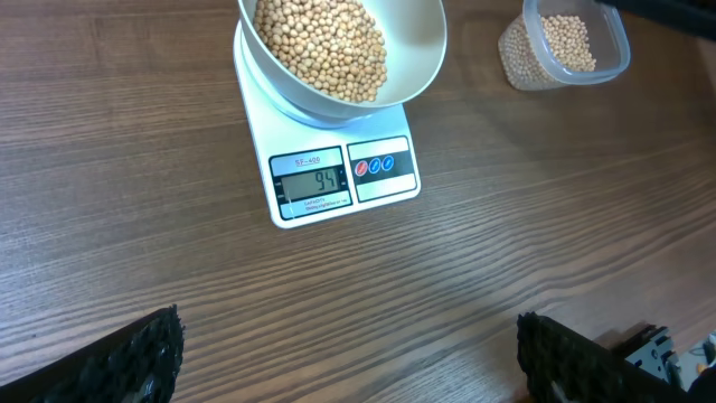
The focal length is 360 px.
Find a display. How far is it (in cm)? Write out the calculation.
Location: (314, 184)
Edges: (283, 190), (336, 179)
Size in the image = √((336 - 283)² + (190 - 179)²) = 54 px
Real size ≈ 4.9 cm
Depth = focal length · real size / size in the image = 360 · 4.9 / 54 = 32.7 cm
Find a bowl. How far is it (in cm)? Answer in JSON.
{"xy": [411, 22], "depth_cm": 32.2}
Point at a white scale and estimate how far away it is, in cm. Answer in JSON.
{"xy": [339, 168], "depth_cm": 32.8}
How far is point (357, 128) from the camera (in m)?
0.338
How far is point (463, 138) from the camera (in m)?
0.417
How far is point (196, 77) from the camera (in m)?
0.311
